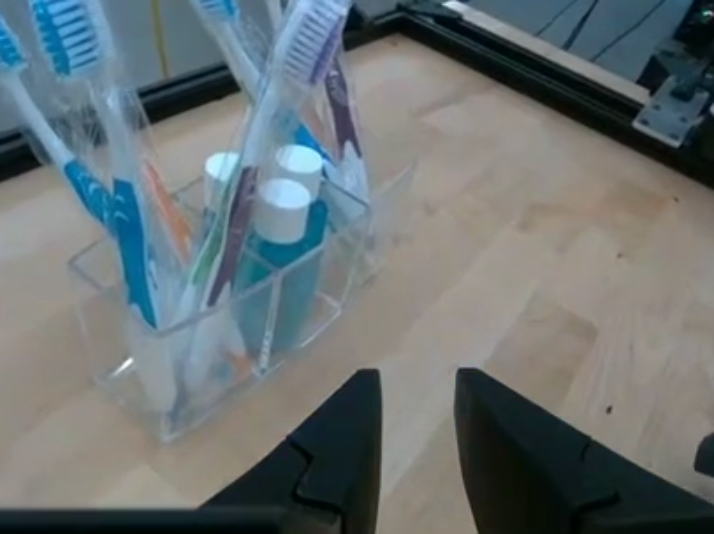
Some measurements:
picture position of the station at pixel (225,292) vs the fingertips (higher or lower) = higher
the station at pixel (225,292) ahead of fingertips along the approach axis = 4.8 inches
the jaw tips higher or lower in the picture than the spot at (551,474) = higher
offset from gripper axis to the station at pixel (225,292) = left by 2.6 inches, down by 1.0 inches
